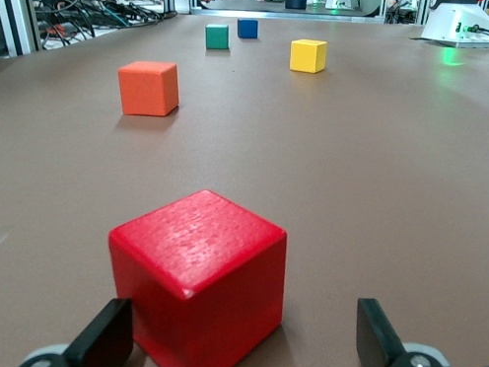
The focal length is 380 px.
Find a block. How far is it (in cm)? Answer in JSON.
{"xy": [199, 264], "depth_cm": 12.4}
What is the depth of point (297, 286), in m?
0.186
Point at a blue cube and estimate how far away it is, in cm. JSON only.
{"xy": [247, 26], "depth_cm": 107.5}
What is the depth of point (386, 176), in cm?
30.2
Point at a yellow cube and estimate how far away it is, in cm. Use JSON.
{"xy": [309, 54], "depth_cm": 65.3}
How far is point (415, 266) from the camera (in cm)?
20.3
